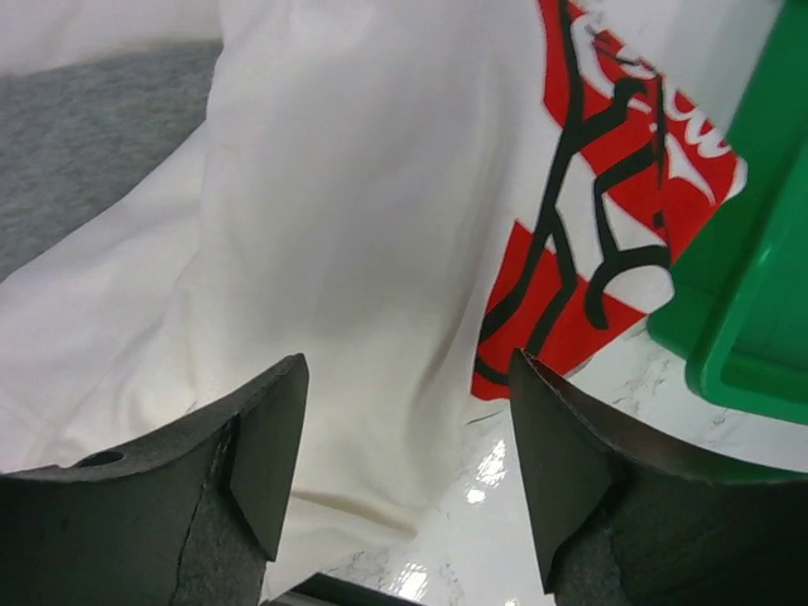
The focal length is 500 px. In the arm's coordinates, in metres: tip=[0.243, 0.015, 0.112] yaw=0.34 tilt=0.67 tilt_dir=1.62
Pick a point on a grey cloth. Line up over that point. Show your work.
Grey cloth: at (89, 126)
Going straight down, the gripper lands at: (392, 345)
Offset right in the image: about -0.107 m
Offset up in the image: about 0.077 m
Image right, in the arm's axes = (cos(yaw), sin(yaw)) = (cos(0.34), sin(0.34)) = (0.943, 0.333)
Image up, in the arm's axes = (-sin(yaw), cos(yaw)) = (-0.333, 0.943)
Move = offset right * image right + offset up * image up = -0.107 * (0.943, 0.333) + 0.077 * (-0.333, 0.943) = (-0.127, 0.037) m
New position = tip + move = (0.243, 0.015) + (-0.127, 0.037) = (0.116, 0.052) m
Length of the move = sqrt((-0.127)^2 + 0.037^2) = 0.132 m
Lined up before the move (within 0.02 m)? 0.132 >= 0.02, so no
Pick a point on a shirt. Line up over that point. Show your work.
Shirt: at (404, 423)
Going straight down, the gripper lands at: (392, 345)
Offset right in the image: about 0.007 m
Offset up in the image: about -0.035 m
Image right, in the arm's axes = (cos(yaw), sin(yaw)) = (cos(0.34), sin(0.34)) = (0.943, 0.333)
Image up, in the arm's axes = (-sin(yaw), cos(yaw)) = (-0.333, 0.943)
Move = offset right * image right + offset up * image up = 0.007 * (0.943, 0.333) + (-0.035) * (-0.333, 0.943) = (0.018, -0.031) m
New position = tip + move = (0.243, 0.015) + (0.018, -0.031) = (0.261, -0.016) m
Length of the move = sqrt(0.018^2 + (-0.031)^2) = 0.036 m
Lined up before the move (within 0.02 m)? 0.036 >= 0.02, so no
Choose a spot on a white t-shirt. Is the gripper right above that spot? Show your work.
White t-shirt: at (341, 215)
Going straight down, the gripper lands at: (392, 345)
Offset right in the image: about -0.014 m
Offset up in the image: about 0.043 m
Image right, in the arm's axes = (cos(yaw), sin(yaw)) = (cos(0.34), sin(0.34)) = (0.943, 0.333)
Image up, in the arm's axes = (-sin(yaw), cos(yaw)) = (-0.333, 0.943)
Move = offset right * image right + offset up * image up = -0.014 * (0.943, 0.333) + 0.043 * (-0.333, 0.943) = (-0.028, 0.036) m
New position = tip + move = (0.243, 0.015) + (-0.028, 0.036) = (0.215, 0.051) m
Length of the move = sqrt((-0.028)^2 + 0.036^2) = 0.046 m
Lined up (within 0.02 m)? 0.046 >= 0.02, so no
